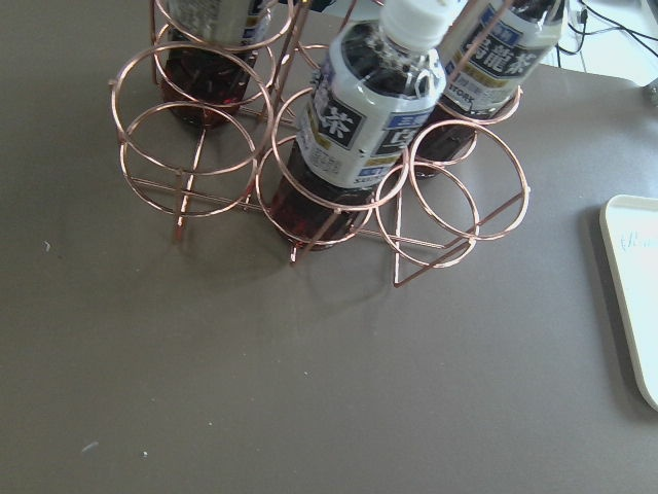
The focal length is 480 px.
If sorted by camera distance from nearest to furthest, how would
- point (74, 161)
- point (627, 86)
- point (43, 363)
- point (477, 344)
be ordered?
1. point (43, 363)
2. point (74, 161)
3. point (477, 344)
4. point (627, 86)

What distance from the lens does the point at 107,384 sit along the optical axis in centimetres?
31.0

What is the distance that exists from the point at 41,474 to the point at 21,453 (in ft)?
0.059

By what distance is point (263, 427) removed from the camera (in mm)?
331

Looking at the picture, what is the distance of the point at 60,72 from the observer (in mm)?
368

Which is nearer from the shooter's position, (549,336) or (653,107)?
(549,336)

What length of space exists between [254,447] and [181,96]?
251 millimetres

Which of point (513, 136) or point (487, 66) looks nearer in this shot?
point (487, 66)

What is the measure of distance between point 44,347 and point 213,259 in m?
0.122

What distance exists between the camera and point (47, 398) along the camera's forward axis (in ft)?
0.977

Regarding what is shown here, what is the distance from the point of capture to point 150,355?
0.324 m

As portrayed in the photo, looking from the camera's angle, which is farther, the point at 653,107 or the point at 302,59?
the point at 653,107

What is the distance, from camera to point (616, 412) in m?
0.423

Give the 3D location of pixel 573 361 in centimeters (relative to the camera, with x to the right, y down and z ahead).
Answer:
(21.7, 10.0, 42.6)

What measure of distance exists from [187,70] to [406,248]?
0.221m

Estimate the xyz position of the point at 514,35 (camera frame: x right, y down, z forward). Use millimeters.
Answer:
(109, -126, 281)

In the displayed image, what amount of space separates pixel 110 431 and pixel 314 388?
0.448ft

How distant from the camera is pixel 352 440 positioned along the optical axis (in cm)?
34.6

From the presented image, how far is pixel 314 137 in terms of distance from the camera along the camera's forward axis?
0.264m

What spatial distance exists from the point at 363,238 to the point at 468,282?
0.102 meters

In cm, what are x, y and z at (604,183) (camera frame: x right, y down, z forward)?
(29.5, -7.1, 51.3)

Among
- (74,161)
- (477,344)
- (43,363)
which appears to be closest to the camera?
(43,363)

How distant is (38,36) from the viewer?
372 millimetres
